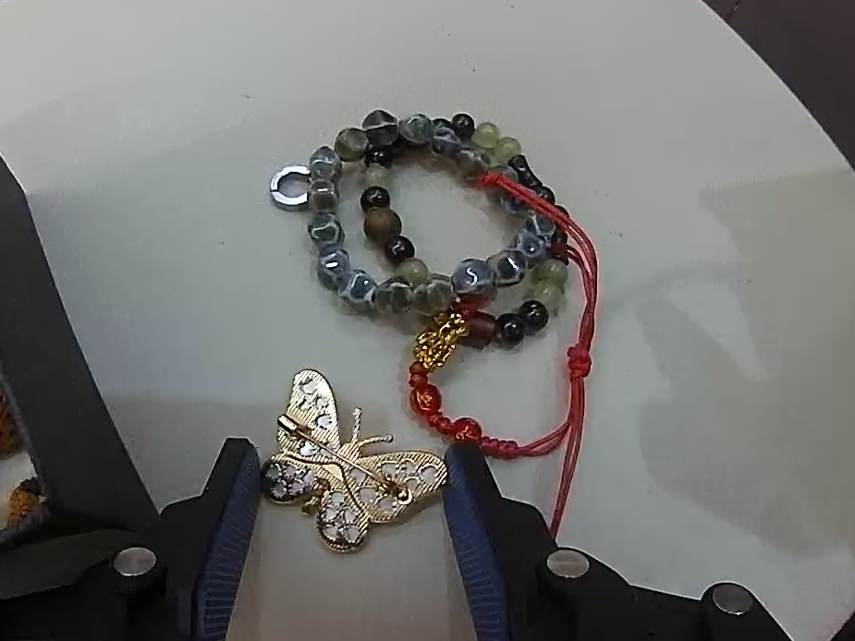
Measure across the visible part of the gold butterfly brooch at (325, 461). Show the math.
Actual span ≈ 3.5 cm
Opposite edges: (277, 429), (405, 515)
Span in pixels = √((405 − 277)² + (515 − 429)²) = 154 px
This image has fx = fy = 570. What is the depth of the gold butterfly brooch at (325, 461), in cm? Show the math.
Distance from the camera = focal length × actual span / span in pixels = 570 × 3.5 / 154 = 13.0 cm
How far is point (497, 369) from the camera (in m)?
0.134
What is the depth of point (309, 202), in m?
0.151
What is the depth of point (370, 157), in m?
0.156
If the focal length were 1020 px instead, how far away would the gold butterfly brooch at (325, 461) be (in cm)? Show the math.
Distance from the camera = focal length × actual span / span in pixels = 1020 × 3.5 / 154 = 23.2 cm
